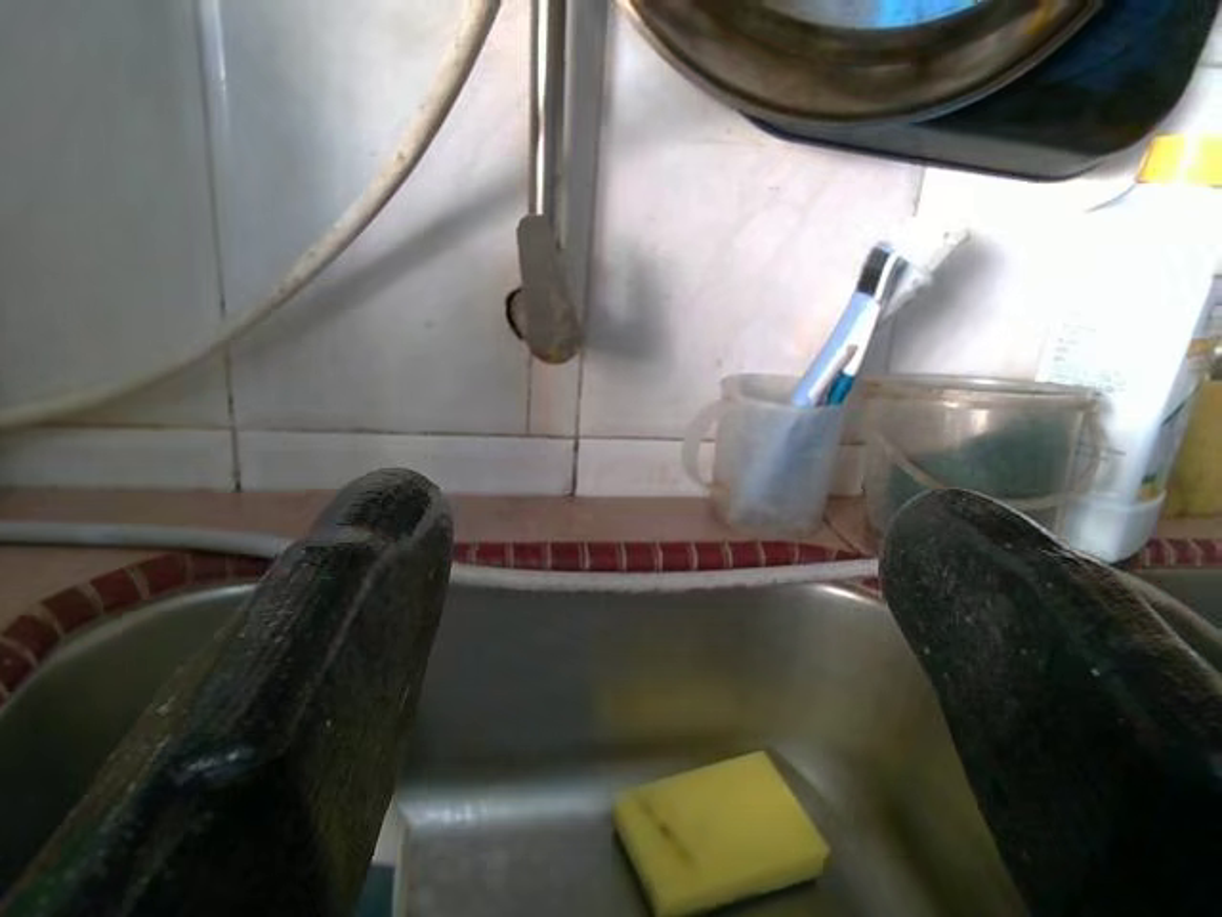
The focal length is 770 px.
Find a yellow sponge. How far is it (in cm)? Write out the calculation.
Position in the image: (715, 835)
Edge pixels: (632, 860), (801, 810)
Size in pixels = sqrt((801 - 632)^2 + (860 - 810)^2) = 176 px
True size: about 9.4 cm
Depth = focal length * true size / size in pixels = 770 * 9.4 / 176 = 41.1 cm
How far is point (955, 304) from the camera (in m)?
0.468
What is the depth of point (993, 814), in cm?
7.8
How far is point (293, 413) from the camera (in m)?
0.418
